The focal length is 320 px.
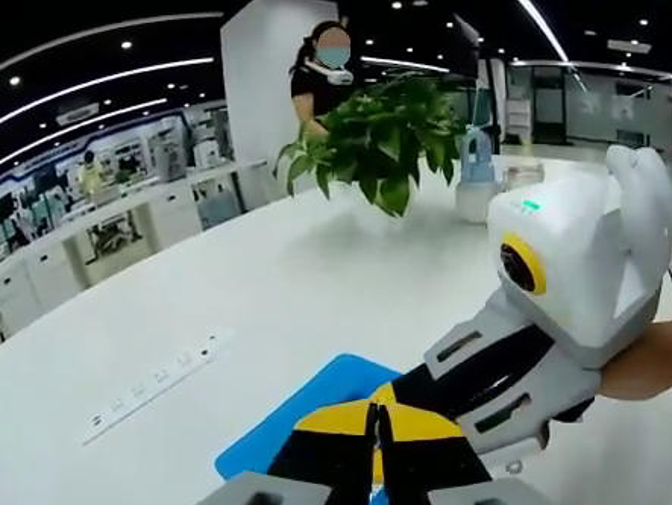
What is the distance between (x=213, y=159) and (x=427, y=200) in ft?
9.70

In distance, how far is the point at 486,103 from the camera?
1617 mm

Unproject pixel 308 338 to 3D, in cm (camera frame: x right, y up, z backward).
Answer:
(-3.8, -11.5, -41.8)

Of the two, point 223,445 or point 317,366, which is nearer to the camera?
point 223,445

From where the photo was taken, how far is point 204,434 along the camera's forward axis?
287 millimetres

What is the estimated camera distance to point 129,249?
12.296 ft

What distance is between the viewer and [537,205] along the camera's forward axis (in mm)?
100

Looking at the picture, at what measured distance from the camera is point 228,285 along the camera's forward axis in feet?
1.96

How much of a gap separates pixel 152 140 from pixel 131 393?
5513 mm

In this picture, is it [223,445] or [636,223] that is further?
[223,445]

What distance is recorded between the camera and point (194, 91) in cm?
454.8

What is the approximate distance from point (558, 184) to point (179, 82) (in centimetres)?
574.8

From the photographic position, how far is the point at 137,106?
4232mm

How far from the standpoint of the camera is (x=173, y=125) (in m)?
4.57

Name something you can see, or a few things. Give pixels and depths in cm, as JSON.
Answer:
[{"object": "power strip", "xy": [158, 382], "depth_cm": 36.6}, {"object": "potted plant", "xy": [379, 143], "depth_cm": 52.6}]

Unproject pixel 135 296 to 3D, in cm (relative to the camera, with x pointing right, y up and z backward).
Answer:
(-45.5, -10.0, -61.7)

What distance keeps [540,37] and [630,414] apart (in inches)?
236.24

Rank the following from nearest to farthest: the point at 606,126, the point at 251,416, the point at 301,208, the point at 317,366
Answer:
1. the point at 251,416
2. the point at 317,366
3. the point at 301,208
4. the point at 606,126
